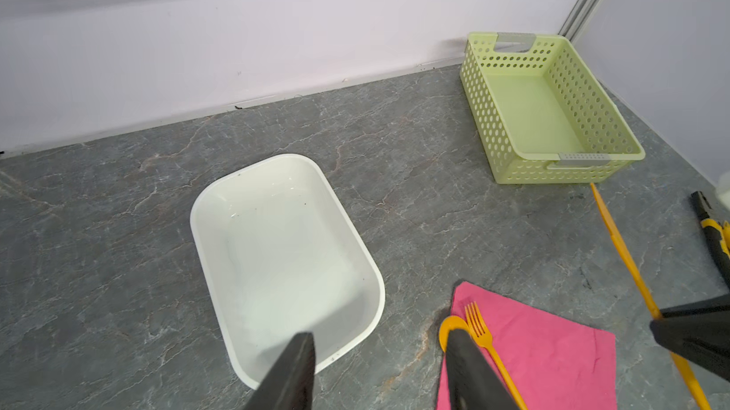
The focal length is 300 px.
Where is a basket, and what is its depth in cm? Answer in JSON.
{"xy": [554, 132], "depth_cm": 56.8}
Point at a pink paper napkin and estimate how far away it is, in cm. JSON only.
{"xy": [557, 356], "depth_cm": 36.3}
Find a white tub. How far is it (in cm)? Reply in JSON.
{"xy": [291, 273], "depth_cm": 38.8}
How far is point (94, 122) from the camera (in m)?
0.490
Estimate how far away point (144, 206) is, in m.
0.426
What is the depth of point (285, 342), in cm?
34.6
